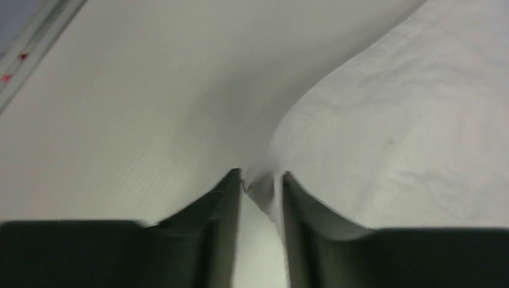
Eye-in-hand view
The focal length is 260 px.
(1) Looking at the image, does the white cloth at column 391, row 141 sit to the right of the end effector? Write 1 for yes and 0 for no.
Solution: 1
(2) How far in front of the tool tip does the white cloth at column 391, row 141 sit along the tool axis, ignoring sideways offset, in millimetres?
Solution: 93
